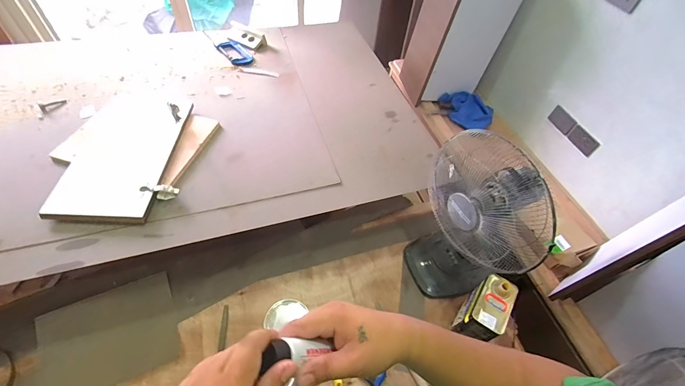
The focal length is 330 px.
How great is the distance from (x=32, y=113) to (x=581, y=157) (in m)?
2.036

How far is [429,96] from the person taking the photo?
1.640 m

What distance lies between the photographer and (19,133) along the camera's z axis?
3.670 ft

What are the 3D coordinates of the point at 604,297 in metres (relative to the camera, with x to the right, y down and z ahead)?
(0.784, 0.312, 0.976)

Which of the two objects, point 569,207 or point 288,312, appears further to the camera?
point 569,207

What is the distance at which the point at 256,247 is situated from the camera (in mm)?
1200

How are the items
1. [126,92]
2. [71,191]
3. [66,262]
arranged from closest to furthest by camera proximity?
[66,262], [71,191], [126,92]

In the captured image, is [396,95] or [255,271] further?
[396,95]

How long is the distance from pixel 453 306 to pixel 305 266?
0.528 metres

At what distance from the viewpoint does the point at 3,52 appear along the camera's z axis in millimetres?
1393

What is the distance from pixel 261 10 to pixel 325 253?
193.6 cm

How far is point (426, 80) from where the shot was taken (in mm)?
1603

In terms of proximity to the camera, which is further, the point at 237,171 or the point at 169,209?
the point at 237,171

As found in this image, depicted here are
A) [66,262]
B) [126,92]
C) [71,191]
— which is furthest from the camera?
[126,92]

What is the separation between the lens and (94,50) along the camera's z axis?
1424 millimetres

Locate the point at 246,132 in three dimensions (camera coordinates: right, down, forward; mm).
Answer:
(-363, -227, 1231)

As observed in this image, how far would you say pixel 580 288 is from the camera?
1007 mm

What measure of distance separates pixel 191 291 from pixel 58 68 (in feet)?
3.569

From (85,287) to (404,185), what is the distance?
1.120 metres

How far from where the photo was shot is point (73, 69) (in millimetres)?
1340

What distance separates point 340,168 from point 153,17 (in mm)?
2167

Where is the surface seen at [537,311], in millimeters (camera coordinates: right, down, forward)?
(865, 525, 1446)

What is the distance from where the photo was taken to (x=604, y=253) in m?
1.130
